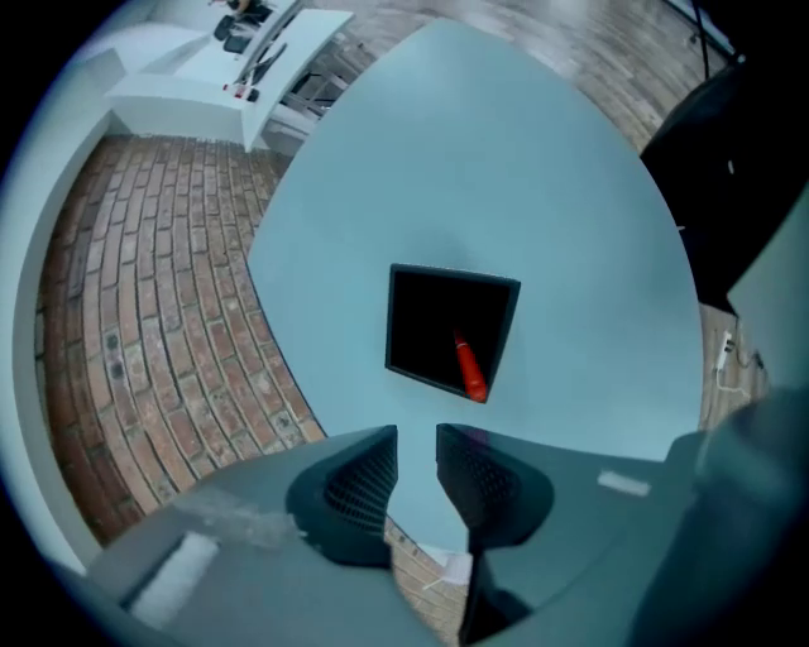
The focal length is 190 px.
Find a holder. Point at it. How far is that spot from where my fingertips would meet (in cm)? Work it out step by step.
Where the fingertips would meet: pixel (420, 417), depth: about 11.0 cm
Holder: pixel (454, 276), depth: about 10.5 cm
Forward = object depth - fingertip depth = 10.5 - 11.0 = -0.5 cm
Right of the fingertips: about 1.8 cm
Down from the fingertips: about -8.4 cm
Straight-line distance = sqrt(forward^2 + right^2 + down^2) = sqrt((-0.5)^2 + 1.8^2 + (-8.4)^2) = 8.6 cm
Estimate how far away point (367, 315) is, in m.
0.29
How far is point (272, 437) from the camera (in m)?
0.38
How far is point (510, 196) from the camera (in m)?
0.15
